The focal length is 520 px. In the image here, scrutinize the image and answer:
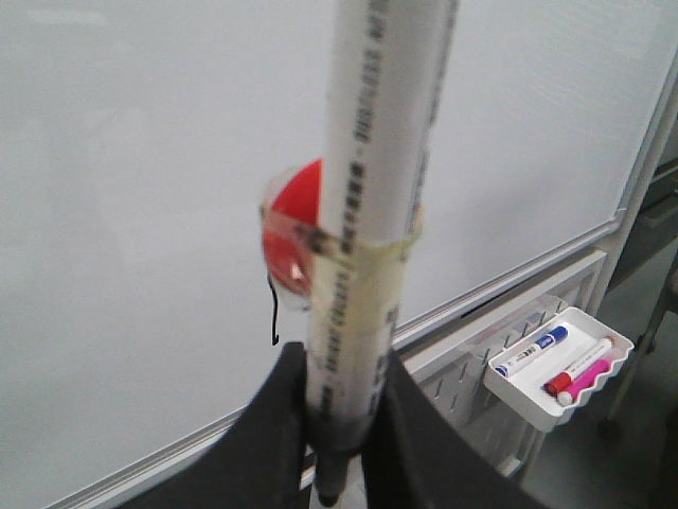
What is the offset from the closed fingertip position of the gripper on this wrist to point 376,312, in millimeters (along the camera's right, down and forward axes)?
(6, -21, -35)

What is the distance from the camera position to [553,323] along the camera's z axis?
0.658 meters

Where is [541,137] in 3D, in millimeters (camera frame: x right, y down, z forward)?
(158, -75, 410)

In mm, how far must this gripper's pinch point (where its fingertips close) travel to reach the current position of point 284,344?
191

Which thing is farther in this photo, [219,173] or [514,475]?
[514,475]

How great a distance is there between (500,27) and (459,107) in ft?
0.167

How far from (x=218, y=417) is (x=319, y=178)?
23.7 centimetres

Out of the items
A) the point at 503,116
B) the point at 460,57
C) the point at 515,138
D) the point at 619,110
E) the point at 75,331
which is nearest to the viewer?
the point at 75,331

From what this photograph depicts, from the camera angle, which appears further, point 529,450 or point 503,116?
point 529,450

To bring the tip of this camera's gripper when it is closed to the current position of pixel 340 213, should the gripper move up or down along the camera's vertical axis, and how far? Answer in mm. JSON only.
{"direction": "up", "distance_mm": 36}

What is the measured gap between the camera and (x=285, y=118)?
0.235 metres

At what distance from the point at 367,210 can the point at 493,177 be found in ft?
1.099

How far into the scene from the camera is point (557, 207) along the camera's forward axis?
1.626ft

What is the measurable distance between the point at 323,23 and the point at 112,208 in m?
0.117

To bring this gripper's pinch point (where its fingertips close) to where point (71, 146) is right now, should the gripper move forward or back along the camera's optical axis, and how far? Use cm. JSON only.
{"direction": "forward", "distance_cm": 6.3}

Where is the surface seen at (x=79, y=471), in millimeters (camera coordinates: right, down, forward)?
(-119, 109, 241)

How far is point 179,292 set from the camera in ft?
0.773

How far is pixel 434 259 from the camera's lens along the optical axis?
38.2cm

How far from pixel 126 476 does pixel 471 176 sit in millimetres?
275

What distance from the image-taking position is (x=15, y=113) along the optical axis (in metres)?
0.164

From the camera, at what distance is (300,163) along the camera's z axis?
0.826 ft

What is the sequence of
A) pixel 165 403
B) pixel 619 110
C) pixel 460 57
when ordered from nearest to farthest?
pixel 165 403, pixel 460 57, pixel 619 110

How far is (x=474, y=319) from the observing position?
500 mm

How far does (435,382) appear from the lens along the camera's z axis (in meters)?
0.494

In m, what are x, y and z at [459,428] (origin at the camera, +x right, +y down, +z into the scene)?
(0.135, 0.221, 0.595)

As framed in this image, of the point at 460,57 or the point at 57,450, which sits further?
the point at 460,57
